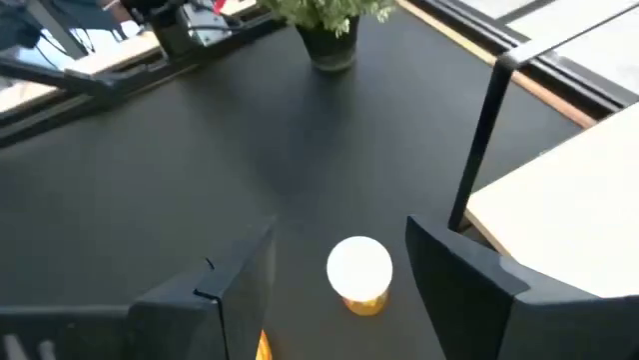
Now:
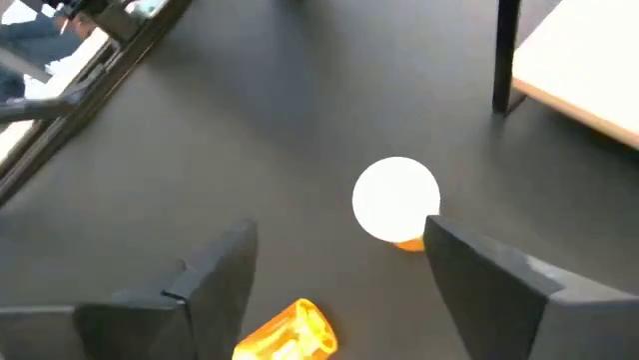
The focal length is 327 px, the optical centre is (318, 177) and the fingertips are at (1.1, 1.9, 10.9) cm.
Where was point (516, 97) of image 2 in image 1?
[465, 223]
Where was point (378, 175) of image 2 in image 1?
[353, 249]
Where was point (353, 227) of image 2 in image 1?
[322, 284]
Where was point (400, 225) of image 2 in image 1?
[363, 286]
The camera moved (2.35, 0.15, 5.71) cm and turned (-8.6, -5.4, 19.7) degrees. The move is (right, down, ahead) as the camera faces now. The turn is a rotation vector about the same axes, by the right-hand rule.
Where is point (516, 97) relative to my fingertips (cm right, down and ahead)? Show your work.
Same point in image 1: (465, 223)
Lens distortion: small
With the camera's turn undone = (465, 223) rotated by (8.6, 5.4, -19.7) degrees = (502, 115)
Parallax in y = 115 - 97 = 18 px
Pixels from centre = 115 - 177 = -62 px
Depth = (focal length · move down - pixels from centre · move ahead) / parallax = (327 · 0.15 - (-62) · 5.71) / 18 = (49.05 - (-354.02)) / 18 = 403.07 / 18 = 22.4 cm
Right of the camera ≈ 13.8 cm
Down from the camera ≈ -5.6 cm
From the fingertips = (right, down, depth) - fingertips = (13.8, -5.6, 22.4) - (1.1, 1.9, 10.9) = (12.7, -7.5, 11.5) cm
Would the fingertips close on that exact spot? no
